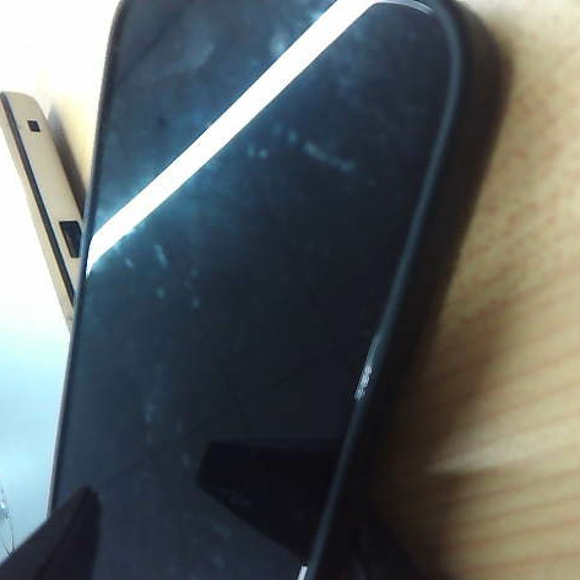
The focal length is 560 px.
Operator: What is the projected distance from the fingertips to the phone at (256, 294) along the approach direction? No need to be exact. Say it as you would aloud.
Robot: one centimetre
Operator: For this frame, decide whether the end effector is aligned with the phone at (256, 294) to within 2 centimetres.
Robot: no
